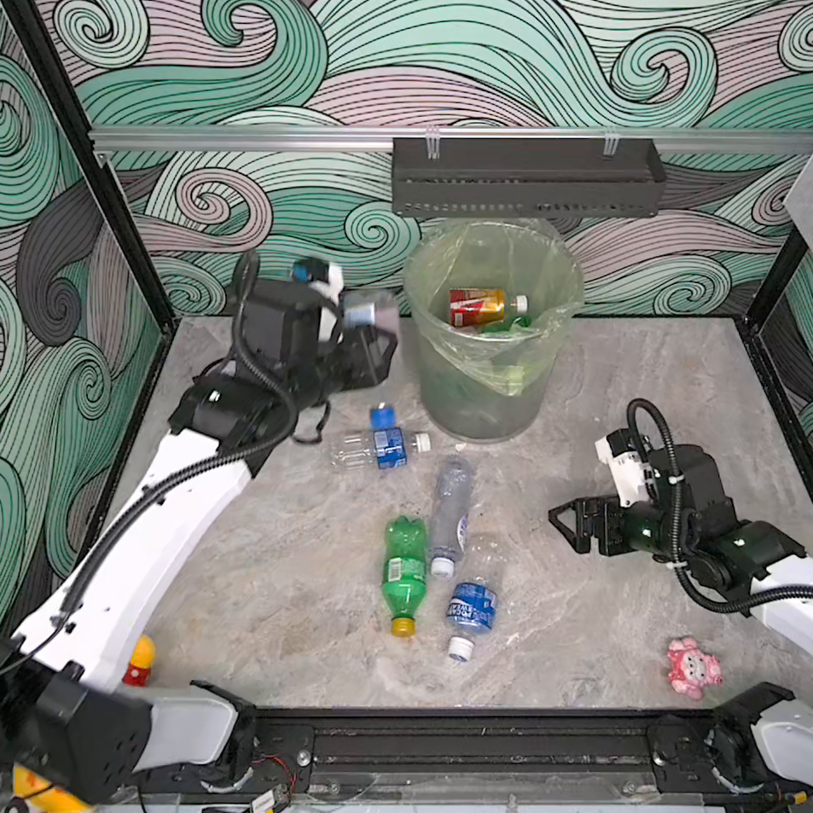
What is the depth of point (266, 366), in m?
0.540
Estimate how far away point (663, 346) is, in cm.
118.8
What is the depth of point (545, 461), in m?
1.025
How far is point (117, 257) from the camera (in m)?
1.101
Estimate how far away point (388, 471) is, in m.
1.007
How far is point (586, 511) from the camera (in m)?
0.729
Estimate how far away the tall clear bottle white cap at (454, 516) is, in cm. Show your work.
Real size ≈ 18.9 cm
Opposite edges: (446, 575), (462, 457)
Size in pixels = √((462 - 446)² + (575 - 457)²) = 119 px
Focal length ≈ 620 px
Depth = focal length × real size / size in pixels = 620 × 18.9 / 119 = 98.5 cm
